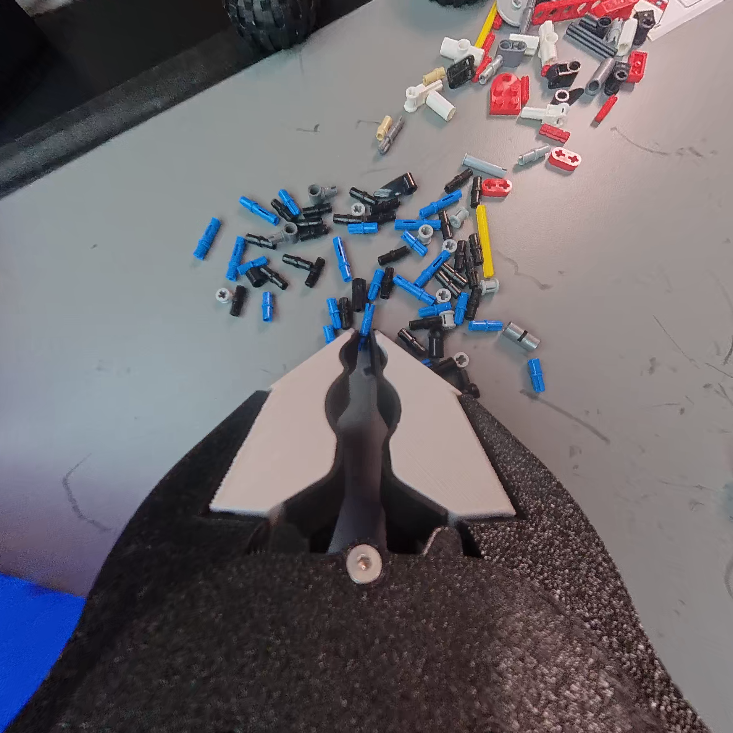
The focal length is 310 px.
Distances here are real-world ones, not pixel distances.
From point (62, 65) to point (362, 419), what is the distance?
0.295 meters

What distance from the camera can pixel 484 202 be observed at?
0.543 feet

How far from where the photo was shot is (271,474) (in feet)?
0.233

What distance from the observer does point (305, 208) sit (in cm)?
16.5

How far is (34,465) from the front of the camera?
0.511 feet

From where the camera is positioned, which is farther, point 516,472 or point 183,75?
point 183,75

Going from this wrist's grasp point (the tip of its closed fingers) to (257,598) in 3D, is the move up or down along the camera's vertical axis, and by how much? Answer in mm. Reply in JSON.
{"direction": "down", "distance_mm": 50}

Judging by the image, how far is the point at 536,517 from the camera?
0.063 metres

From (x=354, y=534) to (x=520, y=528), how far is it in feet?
0.326

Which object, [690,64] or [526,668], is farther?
[690,64]

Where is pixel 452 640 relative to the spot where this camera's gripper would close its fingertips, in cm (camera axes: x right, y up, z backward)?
(1.2, -5.3, 10.9)

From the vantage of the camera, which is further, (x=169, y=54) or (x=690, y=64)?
(x=169, y=54)

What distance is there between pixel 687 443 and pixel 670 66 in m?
0.206

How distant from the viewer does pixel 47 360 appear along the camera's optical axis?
165 millimetres

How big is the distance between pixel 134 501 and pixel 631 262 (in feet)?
0.897

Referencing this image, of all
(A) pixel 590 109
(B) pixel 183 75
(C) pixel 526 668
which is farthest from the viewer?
(B) pixel 183 75

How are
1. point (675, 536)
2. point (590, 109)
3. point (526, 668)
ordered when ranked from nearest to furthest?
1. point (526, 668)
2. point (675, 536)
3. point (590, 109)

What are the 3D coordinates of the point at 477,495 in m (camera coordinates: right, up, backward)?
(0.024, -0.028, -0.067)

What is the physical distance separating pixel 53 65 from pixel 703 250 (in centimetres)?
39.6

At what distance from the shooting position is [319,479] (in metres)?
0.070

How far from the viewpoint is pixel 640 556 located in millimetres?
133

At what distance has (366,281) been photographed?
0.531 ft

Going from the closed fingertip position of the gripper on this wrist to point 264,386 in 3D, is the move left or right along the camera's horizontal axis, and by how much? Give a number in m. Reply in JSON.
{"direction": "left", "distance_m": 0.052}

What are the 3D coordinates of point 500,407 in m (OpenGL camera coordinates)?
(0.064, -0.019, -0.147)

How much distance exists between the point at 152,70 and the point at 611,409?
326mm

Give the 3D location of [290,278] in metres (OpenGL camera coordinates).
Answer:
(-0.041, 0.047, -0.165)

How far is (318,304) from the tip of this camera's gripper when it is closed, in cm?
3.2
